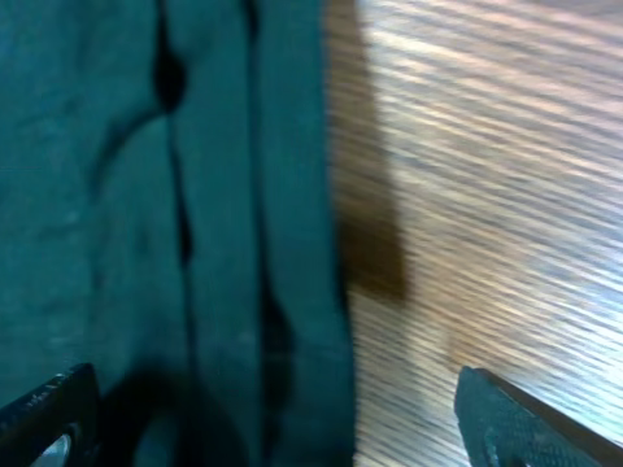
How far is the point at column 297, row 253 located from the point at column 550, row 265 (cm)?
5.6 cm
Would you say the point at column 297, row 253 lies more than 7 cm from where the camera is?
Yes
Q: distance between the point at column 330, row 148 and the point at column 96, row 116 (cm)?
5.9 cm
Depth reading at the point at column 96, row 116 (cm)?
10.3 cm
Need depth of the point at column 550, row 265 from the camera. (in cm)
9.6 cm
How far is the point at column 12, row 190 from where the picture was taken (cm)?
11.3 cm
Looking at this photo, what's the depth of the point at column 222, row 132 (cm)?
9.8 cm
Report the depth value at the point at column 236, row 174. (in cm)
9.9 cm
